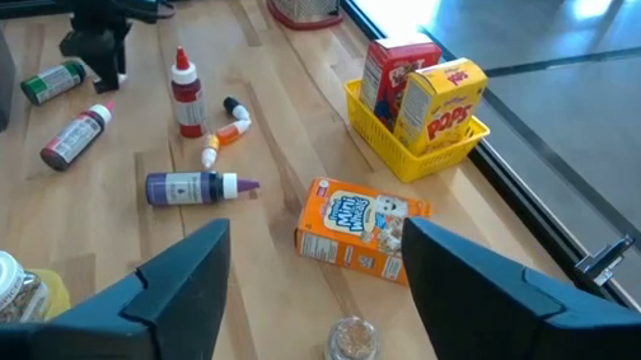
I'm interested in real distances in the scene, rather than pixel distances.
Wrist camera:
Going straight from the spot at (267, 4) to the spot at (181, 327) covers 80.2 cm.
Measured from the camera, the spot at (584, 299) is 6.8 cm away.
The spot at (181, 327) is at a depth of 6.8 cm.
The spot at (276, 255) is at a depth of 41.7 cm.
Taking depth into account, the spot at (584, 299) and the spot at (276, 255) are 36.4 cm apart.
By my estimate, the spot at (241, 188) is 44.6 cm from the camera.
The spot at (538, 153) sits 185.5 cm from the camera.
